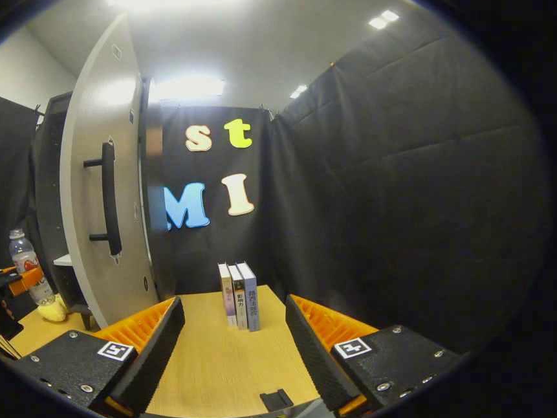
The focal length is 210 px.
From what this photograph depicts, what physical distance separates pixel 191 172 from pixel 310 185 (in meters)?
0.73

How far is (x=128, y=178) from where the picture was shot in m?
0.36

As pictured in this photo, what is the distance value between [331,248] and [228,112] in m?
1.26

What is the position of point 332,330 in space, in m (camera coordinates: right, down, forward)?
(0.037, 0.081, 0.101)

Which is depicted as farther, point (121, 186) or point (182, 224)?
point (182, 224)

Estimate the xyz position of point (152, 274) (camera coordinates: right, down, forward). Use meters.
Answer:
(-0.342, 0.215, 0.468)

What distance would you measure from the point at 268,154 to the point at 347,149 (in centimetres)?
70.9

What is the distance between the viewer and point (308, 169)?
1117 mm

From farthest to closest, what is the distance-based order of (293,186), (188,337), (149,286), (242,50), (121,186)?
1. (242,50)
2. (293,186)
3. (188,337)
4. (149,286)
5. (121,186)

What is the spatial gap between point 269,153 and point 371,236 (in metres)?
0.97

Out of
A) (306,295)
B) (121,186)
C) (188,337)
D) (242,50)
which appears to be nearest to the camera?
(121,186)

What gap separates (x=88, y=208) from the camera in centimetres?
18.3

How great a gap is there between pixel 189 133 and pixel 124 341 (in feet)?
4.64

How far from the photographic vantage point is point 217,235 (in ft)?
3.87

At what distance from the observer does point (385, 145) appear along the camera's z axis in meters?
0.64

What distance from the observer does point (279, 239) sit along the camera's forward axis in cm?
123.7

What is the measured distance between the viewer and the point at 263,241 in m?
1.27

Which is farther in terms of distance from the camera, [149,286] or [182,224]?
[182,224]

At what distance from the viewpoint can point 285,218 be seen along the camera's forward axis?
1230 mm

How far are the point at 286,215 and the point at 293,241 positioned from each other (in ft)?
0.59

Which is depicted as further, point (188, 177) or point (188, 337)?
point (188, 177)

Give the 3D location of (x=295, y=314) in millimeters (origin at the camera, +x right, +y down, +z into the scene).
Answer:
(16, 83, 128)

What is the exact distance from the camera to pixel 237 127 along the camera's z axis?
4.498 feet
